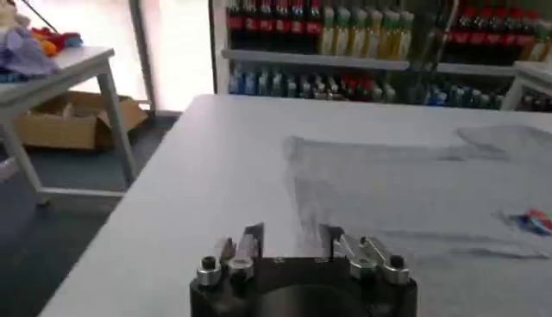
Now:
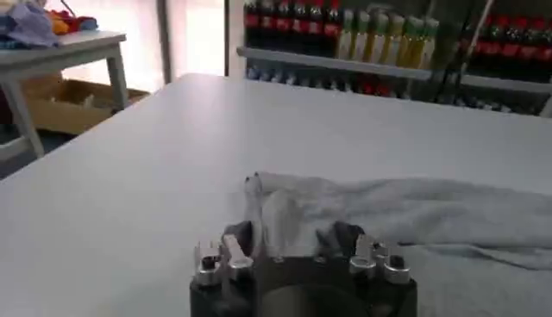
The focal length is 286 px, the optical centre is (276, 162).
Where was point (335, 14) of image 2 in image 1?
[316, 12]
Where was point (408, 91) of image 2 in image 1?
[388, 80]
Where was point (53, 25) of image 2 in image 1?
[43, 48]
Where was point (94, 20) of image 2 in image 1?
[78, 35]
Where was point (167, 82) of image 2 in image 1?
[148, 85]
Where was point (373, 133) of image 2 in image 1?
[380, 146]
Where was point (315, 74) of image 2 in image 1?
[299, 71]
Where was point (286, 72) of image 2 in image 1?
[272, 70]
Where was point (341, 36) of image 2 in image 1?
[324, 33]
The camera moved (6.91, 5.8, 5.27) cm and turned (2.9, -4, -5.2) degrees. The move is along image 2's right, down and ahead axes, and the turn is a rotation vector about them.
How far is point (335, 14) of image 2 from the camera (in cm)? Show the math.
Match in image 1: (316, 12)
Lens distortion: small
Without the rotation = (316, 12) rotated by (-2.9, 4, 5.2) degrees = (348, 33)
Parallax in y = 33 - 14 = 19 px
Pixels from centre = 33 - 162 = -129 px
Depth = (focal length * move down - pixels from centre * move ahead) / parallax = (286 * 5.8 - (-129) * 5.27) / 19 = (1658.8 - (-679.83)) / 19 = 2338.63 / 19 = 123.1 cm
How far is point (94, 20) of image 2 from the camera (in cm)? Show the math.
Match in image 1: (78, 35)
Lens distortion: small
Without the rotation = (78, 35) rotated by (-2.9, 4, 5.2) degrees = (121, 42)
Parallax in x = 121 - 94 = 27 px
Pixels from centre = 121 - 276 = -155 px
Depth = (focal length * move right - pixels from centre * move ahead) / parallax = (286 * 6.91 - (-155) * 5.27) / 27 = (1976.26 - (-816.85)) / 27 = 2793.11 / 27 = 103.4 cm
